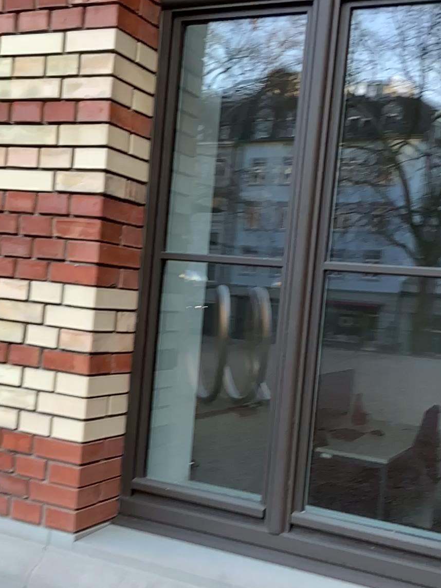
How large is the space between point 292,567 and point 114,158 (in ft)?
4.39

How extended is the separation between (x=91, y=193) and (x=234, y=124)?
7.90 feet

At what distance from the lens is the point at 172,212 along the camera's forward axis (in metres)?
2.96

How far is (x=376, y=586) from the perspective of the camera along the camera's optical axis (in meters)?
2.21

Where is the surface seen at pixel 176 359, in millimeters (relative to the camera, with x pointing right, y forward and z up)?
(-167, 3088, -247)

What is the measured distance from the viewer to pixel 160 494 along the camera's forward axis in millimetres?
2687

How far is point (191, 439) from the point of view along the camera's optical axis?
10.6 ft

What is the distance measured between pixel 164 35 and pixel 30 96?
0.48m

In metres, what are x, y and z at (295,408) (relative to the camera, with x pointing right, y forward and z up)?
(0.23, 2.43, -0.34)

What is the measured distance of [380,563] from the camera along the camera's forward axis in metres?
2.28

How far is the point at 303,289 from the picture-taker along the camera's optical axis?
2.47 m

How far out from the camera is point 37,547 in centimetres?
253

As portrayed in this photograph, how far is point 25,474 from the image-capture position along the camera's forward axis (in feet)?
8.48

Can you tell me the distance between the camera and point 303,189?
2473mm

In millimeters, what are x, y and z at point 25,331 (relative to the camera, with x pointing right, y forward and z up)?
(-627, 2634, -123)
